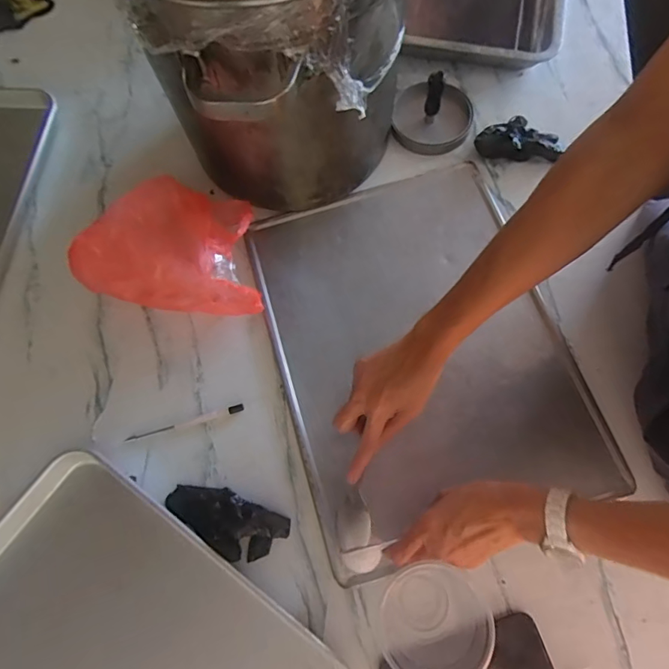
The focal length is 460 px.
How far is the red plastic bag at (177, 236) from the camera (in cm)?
56.2
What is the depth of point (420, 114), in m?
0.613
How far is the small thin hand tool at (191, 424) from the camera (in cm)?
53.8
